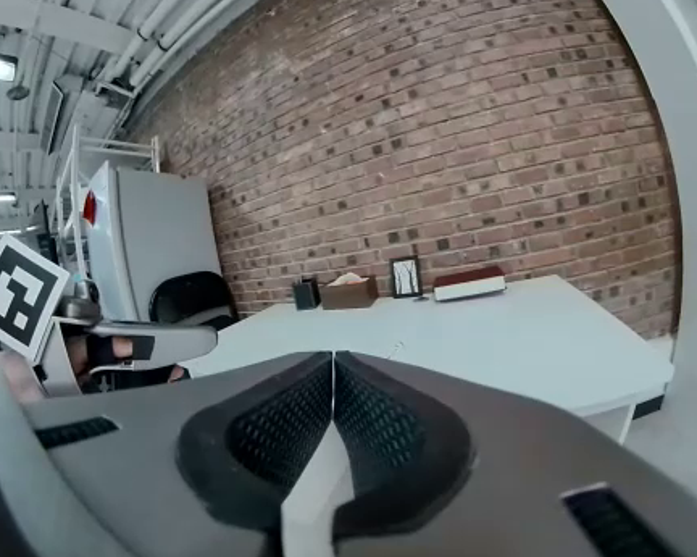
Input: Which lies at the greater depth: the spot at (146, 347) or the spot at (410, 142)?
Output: spot at (410, 142)
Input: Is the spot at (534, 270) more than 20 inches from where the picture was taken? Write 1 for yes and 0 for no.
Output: 1
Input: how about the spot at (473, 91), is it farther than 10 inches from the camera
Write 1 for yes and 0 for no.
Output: 1
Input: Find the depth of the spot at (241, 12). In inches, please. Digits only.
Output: 37.7
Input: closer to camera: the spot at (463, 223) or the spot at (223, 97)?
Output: spot at (463, 223)
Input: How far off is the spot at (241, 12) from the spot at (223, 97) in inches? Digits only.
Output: 26.3
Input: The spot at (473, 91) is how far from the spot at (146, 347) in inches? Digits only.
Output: 43.8
